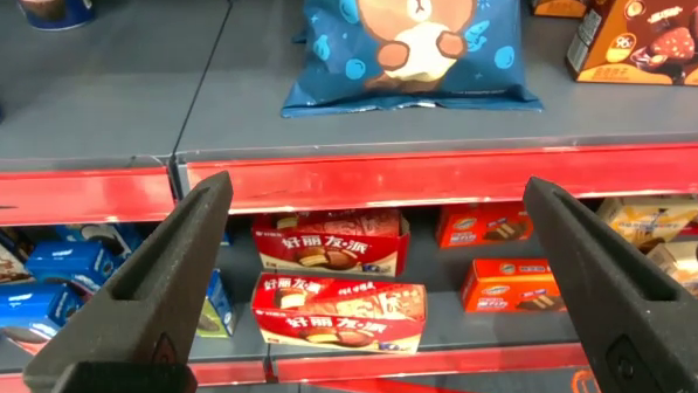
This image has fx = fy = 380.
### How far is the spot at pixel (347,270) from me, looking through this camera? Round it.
About 25 in.

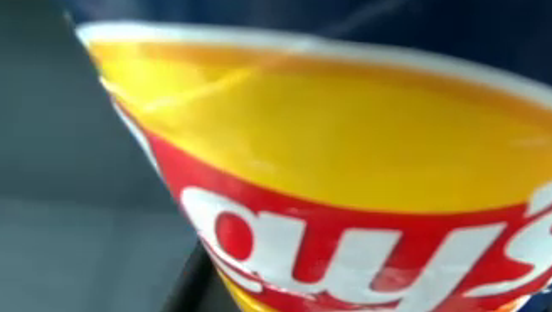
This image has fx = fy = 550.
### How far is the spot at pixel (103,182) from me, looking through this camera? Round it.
About 16 in.

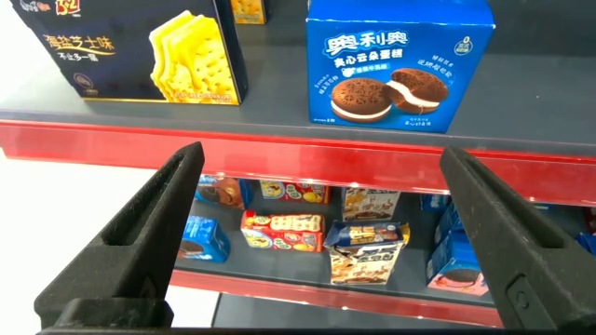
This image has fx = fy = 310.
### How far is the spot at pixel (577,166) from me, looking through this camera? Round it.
About 10 in.

